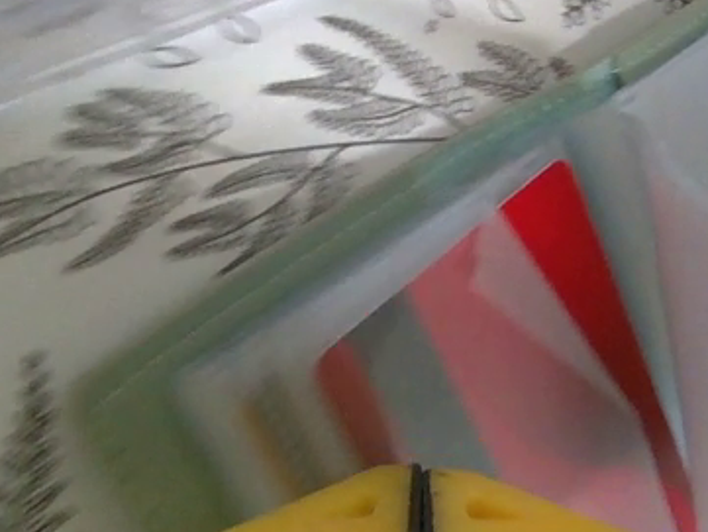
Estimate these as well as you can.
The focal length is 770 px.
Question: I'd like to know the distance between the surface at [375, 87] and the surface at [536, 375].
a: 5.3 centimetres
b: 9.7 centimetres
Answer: a

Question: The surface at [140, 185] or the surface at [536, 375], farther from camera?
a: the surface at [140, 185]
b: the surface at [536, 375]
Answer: b

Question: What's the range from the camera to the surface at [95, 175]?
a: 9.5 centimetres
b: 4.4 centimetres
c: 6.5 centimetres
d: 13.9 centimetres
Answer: a

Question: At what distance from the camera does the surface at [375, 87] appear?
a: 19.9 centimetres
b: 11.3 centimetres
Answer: b

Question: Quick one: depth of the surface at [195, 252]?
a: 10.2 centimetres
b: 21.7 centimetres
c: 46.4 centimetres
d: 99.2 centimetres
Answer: a

